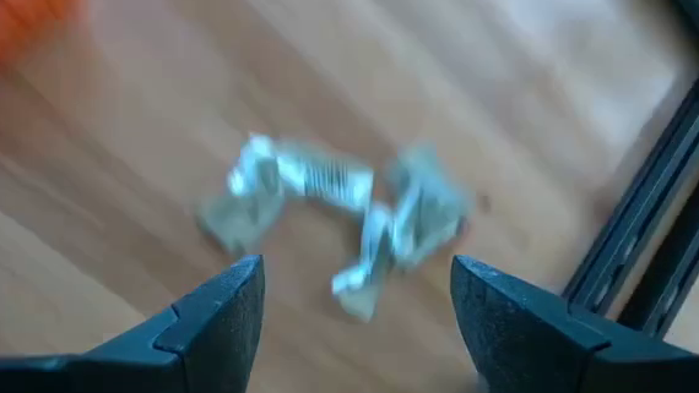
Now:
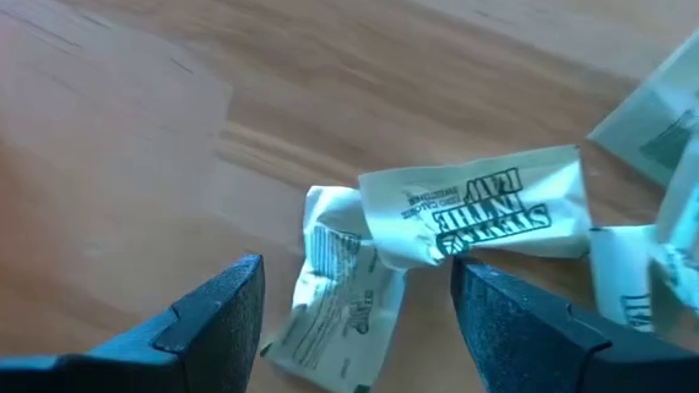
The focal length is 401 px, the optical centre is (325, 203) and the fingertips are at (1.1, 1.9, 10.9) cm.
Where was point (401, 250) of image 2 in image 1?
[289, 183]
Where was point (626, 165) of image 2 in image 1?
[387, 182]
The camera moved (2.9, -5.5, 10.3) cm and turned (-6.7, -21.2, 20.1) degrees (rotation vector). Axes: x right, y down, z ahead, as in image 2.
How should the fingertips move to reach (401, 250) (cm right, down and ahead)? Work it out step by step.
Same point in image 1: (289, 183)
Lens distortion: small
Without the rotation = (289, 183) rotated by (6.7, 21.2, -20.1) degrees = (424, 122)
Disparity in y = 122 - 250 = -128 px
Pixels from centre = 122 - 203 = -81 px
Depth = (focal length * move down - pixels from centre * move ahead) / disparity = (401 * (-5.5) - (-81) * 10.3) / (-128) = (-2205.5 - (-834.3)) / (-128) = -1371.2 / (-128) = 10.7 cm
Right of the camera = (x - centre x) * depth / focal length = (401 - 325) * 10.7 / 401 = 2.0 cm
Down from the camera = (y - centre y) * depth / focal length = (250 - 203) * 10.7 / 401 = 1.3 cm
Offset = (right, down, depth) - fingertips = (2.0, 1.3, 10.7) - (1.1, 1.9, 10.9) = (0.9, -0.6, -0.2) cm
Would closing now pinch that exact spot? yes
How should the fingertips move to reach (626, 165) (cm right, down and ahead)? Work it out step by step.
Same point in image 1: (387, 182)
Lens distortion: small
Without the rotation = (387, 182) rotated by (6.7, 21.2, -20.1) degrees = (533, 77)
Disparity in x = 533 - 626 = -93 px
Pixels from centre = 533 - 325 = 208 px
Depth = (focal length * move right - pixels from centre * move ahead) / disparity = (401 * 2.9 - 208 * 10.3) / (-93) = (1162.9 - 2142.4) / (-93) = -979.5 / (-93) = 10.5 cm
Right of the camera = (x - centre x) * depth / focal length = (626 - 325) * 10.5 / 401 = 7.9 cm
Down from the camera = (y - centre y) * depth / focal length = (165 - 203) * 10.5 / 401 = -1.0 cm
Offset = (right, down, depth) - fingertips = (7.9, -1.0, 10.5) - (1.1, 1.9, 10.9) = (6.8, -2.9, -0.4) cm
Would closing now pinch that exact spot? no
